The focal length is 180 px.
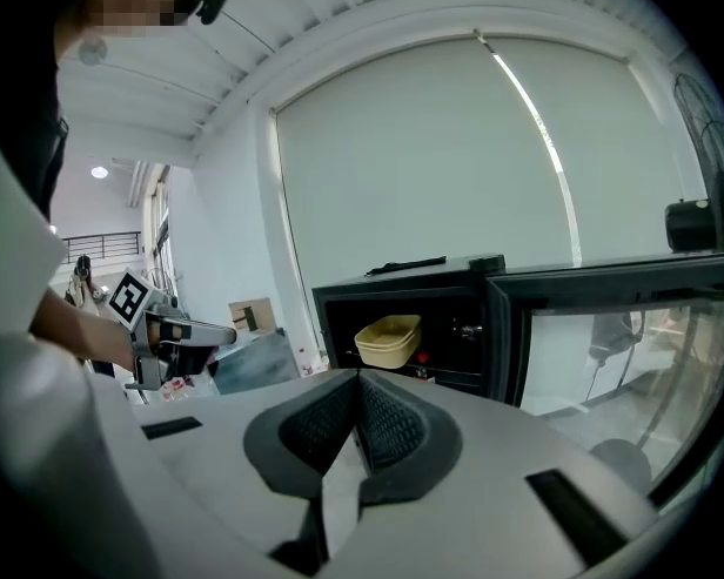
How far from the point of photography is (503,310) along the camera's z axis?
5.54 inches

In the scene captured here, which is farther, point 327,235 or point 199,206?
point 199,206

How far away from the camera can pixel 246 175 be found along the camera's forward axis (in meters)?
1.03

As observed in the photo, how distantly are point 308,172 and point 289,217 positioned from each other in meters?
0.36

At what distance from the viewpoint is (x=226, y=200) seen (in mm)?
1149

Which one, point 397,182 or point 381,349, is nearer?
point 381,349

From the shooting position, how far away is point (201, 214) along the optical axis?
134.1cm

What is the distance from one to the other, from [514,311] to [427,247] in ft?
2.78

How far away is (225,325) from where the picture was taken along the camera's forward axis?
1.45 meters

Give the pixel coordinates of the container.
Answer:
(388, 340)

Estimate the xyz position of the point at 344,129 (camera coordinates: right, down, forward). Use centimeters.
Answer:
(-10.8, -105.4, 92.6)

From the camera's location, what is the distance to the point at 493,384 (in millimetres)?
162

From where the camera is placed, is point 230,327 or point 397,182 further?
point 230,327

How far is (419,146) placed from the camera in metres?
0.80

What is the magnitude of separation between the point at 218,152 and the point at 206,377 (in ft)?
6.22

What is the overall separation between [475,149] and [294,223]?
1241mm

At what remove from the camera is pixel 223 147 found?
1.08 meters

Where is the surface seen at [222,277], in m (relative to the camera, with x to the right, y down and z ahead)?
(-1.225, -0.097, 1.322)
